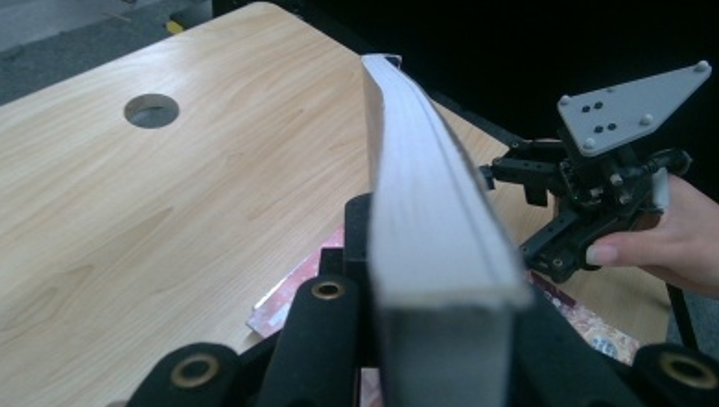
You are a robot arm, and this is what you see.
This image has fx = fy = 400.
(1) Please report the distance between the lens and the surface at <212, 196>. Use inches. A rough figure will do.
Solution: I'd estimate 14 inches.
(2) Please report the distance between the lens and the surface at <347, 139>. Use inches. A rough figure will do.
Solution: Looks like 17 inches.
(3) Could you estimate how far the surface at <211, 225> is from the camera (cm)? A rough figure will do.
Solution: 33 centimeters.
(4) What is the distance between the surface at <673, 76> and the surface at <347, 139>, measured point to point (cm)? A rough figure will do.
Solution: About 27 centimeters.
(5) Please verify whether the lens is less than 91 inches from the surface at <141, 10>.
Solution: yep
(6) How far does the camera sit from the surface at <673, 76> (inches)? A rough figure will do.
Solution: Roughly 10 inches.
